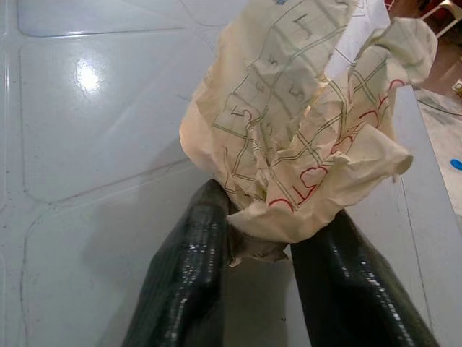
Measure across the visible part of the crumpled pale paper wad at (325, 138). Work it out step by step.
Physical size ≈ 7.0 cm
Endpoints: (187, 108), (412, 157)
Size in the image = sqrt((412 - 187)^2 + (157 - 108)^2) = 230 px
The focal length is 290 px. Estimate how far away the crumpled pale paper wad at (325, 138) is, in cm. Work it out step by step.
Distance = focal length * physical size / size in the image = 290 * 7.0 / 230 = 8.8 cm
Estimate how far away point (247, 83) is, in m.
0.10
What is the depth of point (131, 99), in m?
0.13
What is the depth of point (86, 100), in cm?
12.0
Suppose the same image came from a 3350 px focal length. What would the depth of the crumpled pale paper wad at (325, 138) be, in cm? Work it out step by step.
Distance = focal length * physical size / size in the image = 3350 * 7.0 / 230 = 102.0 cm
